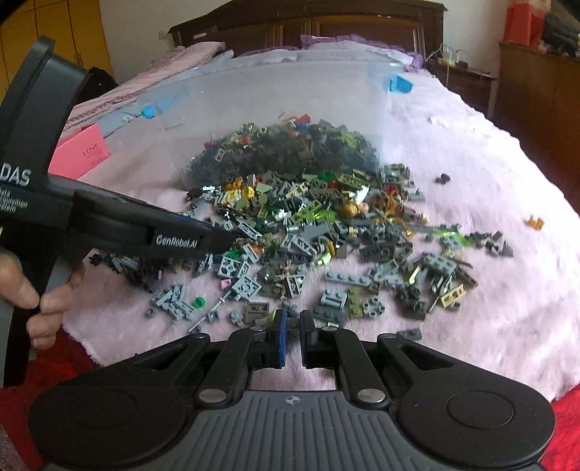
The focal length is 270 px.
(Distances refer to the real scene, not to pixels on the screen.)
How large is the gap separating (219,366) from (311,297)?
12.8cm

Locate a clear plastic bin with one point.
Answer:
(272, 91)

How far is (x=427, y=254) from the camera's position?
20.3 centimetres

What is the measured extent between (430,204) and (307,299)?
171 mm

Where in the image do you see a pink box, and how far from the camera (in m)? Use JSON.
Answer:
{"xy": [82, 152], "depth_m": 0.451}

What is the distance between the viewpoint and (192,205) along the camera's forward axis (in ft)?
0.924

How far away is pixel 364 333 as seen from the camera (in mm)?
167

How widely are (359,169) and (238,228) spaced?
0.152 m

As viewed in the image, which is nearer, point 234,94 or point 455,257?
point 455,257

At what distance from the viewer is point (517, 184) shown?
0.272m

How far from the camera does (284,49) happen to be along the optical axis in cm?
142.8

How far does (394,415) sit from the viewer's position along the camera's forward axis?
1.96 inches

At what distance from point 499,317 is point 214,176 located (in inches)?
12.64

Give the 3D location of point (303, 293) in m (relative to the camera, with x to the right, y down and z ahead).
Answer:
(0.008, 0.030, 0.196)

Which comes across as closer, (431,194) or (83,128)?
(431,194)

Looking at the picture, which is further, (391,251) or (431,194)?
(431,194)

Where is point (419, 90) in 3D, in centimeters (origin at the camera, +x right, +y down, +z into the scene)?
(43.0, -54.9, 72.2)

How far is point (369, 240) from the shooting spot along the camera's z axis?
8.73 inches

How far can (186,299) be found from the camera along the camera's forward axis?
0.198 meters
